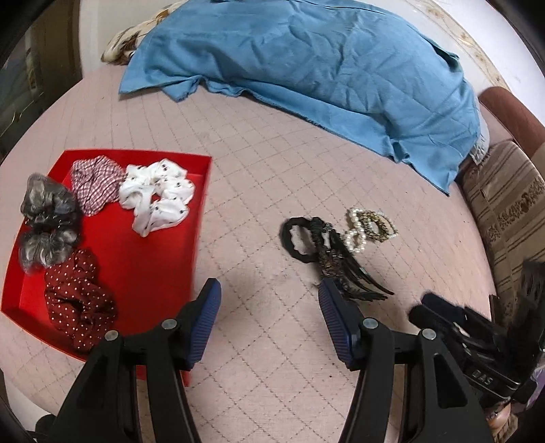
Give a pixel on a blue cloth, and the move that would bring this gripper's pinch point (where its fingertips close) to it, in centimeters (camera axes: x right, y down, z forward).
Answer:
(306, 61), offset (7.7, -38.7, 20.2)

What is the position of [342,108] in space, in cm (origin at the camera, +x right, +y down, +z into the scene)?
(17.0, -28.4, 41.3)

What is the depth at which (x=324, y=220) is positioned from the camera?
10.80 inches

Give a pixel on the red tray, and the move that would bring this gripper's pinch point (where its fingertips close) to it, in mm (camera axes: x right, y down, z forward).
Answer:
(159, 272), offset (-106, 7, 48)

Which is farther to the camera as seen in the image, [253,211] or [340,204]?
[340,204]

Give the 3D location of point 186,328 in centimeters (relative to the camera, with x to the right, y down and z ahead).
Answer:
(-3.4, 4.0, 7.4)

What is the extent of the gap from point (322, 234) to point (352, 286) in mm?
68

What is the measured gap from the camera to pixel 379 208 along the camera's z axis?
321mm

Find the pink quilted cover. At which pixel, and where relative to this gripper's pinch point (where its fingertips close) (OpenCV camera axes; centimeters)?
(272,177), offset (0.3, -10.6, 15.6)

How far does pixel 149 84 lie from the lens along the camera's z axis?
32.0 centimetres

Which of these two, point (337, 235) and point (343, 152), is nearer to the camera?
point (337, 235)

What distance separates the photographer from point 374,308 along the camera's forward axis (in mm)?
227

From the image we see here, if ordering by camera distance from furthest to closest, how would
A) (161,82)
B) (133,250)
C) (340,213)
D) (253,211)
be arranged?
(161,82) > (340,213) > (253,211) > (133,250)

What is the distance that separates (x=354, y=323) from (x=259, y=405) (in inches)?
5.71

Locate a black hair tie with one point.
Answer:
(296, 236)

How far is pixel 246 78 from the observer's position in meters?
0.382

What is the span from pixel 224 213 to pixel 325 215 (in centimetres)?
13.4

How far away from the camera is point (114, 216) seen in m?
0.188

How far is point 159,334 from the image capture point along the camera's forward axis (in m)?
0.068

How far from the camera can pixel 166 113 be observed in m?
0.307

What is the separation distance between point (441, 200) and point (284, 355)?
1.787 ft

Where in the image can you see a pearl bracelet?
[356, 234]
